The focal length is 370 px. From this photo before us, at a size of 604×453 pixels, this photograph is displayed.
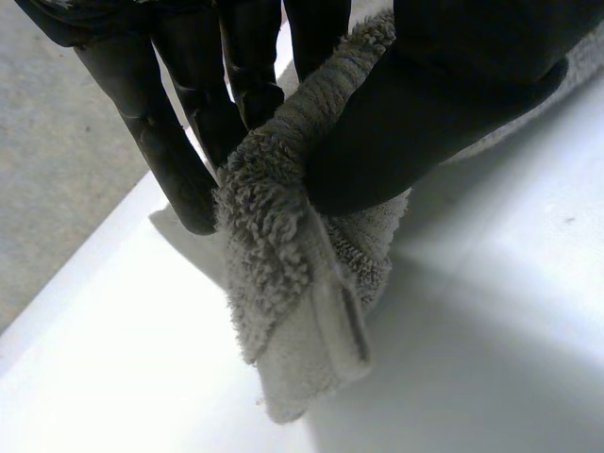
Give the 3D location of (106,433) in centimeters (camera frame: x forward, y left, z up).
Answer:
(23.3, 12.5, -13.0)

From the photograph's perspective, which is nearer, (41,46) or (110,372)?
(110,372)

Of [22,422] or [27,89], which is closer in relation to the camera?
[22,422]

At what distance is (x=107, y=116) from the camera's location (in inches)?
21.27

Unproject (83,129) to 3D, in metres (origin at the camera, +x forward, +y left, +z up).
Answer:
(0.528, 0.315, 0.144)

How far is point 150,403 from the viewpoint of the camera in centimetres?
22.7

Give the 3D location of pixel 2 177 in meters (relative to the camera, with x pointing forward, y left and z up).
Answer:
(0.491, 0.402, 0.069)

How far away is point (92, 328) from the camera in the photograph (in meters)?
0.339

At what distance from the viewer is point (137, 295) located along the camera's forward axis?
32.2cm

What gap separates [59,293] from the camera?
18.52 inches

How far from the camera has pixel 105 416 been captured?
0.245 m

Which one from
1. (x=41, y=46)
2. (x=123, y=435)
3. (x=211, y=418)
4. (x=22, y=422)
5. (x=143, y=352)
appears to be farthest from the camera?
(x=41, y=46)

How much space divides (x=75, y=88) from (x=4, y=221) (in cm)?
20.8

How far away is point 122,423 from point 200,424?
0.237 feet

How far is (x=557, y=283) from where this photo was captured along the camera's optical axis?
131mm

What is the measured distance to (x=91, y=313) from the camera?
36.2 centimetres

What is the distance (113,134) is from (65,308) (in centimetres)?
26.6

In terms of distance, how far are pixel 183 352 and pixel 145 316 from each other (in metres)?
0.072

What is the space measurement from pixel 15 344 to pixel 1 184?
0.696 feet

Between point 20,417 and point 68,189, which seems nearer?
point 20,417

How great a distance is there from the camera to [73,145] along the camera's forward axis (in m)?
0.525

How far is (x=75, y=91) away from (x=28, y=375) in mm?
371

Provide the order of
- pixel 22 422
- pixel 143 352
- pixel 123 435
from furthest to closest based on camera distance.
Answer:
pixel 22 422
pixel 143 352
pixel 123 435
